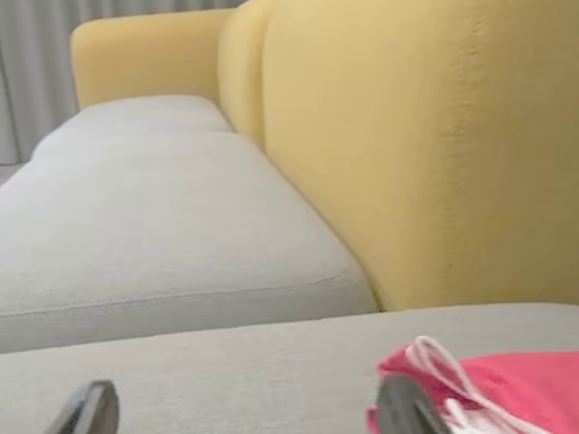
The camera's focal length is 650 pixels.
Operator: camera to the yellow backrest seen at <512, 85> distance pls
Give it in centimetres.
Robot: 60.2 cm.
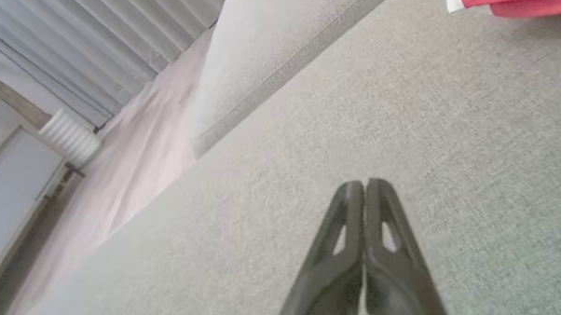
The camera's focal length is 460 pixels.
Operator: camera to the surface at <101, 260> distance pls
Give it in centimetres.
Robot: 50.5 cm.
